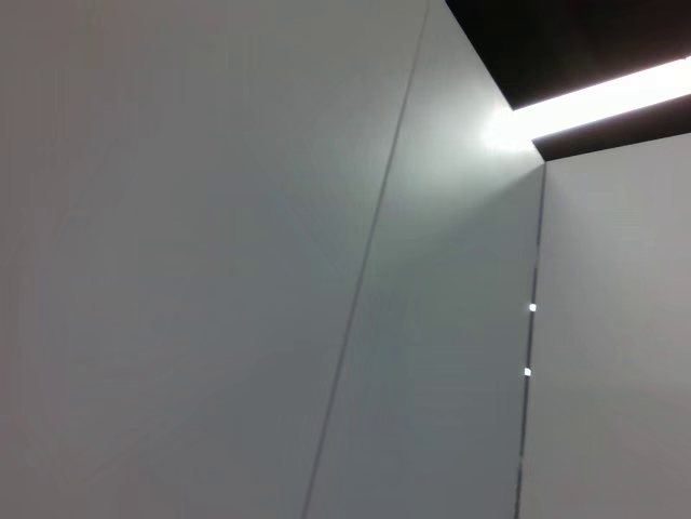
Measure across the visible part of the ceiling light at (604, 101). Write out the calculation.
Physical size ~ 13.0 cm
Endpoints: (600, 85), (609, 116)
Size in the image = sqrt((609 - 600)**2 + (116 - 85)**2) = 32 px
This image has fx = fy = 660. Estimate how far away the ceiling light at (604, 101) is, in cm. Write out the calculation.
Depth = focal length * physical size / size in the image = 660 * 13.0 / 32 = 268.1 cm
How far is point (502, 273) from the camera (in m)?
0.940
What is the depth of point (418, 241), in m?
0.769
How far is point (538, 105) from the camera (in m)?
2.783
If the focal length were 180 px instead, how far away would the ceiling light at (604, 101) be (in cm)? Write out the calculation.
Depth = focal length * physical size / size in the image = 180 * 13.0 / 32 = 73.1 cm
